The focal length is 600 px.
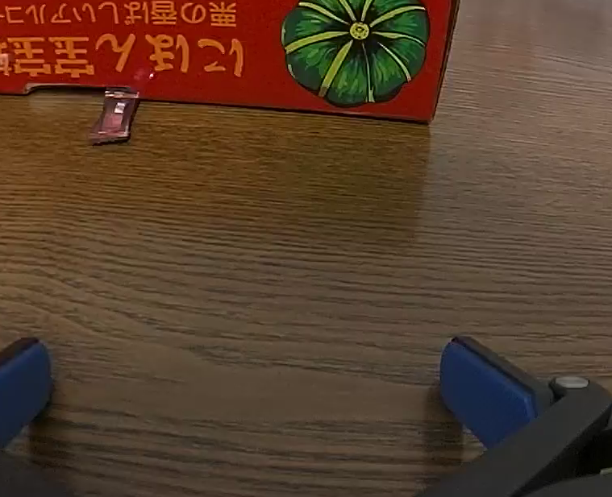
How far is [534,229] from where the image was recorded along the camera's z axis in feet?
0.687

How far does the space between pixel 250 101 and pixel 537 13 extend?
0.265 metres

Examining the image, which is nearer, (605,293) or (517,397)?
(517,397)

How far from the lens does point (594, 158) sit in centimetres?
25.0

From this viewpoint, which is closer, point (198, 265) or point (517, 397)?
point (517, 397)

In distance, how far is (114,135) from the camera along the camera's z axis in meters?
0.234

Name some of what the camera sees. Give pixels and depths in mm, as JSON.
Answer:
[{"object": "red cardboard box", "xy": [135, 34], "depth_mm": 234}]

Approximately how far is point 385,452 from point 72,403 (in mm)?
81

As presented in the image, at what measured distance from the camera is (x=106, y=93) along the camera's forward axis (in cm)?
25.7

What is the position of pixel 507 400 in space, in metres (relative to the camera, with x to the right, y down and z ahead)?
(0.038, 0.029, 0.105)

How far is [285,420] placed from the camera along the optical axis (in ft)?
0.486

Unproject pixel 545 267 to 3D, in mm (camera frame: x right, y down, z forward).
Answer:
(83, 7, 195)

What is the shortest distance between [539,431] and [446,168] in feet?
0.554

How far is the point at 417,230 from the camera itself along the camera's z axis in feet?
0.672

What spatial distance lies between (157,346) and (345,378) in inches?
2.06

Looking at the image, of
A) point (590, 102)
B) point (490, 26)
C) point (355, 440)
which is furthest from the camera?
point (490, 26)

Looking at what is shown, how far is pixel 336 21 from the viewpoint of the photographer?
22.4 cm

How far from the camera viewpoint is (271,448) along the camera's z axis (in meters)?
0.142
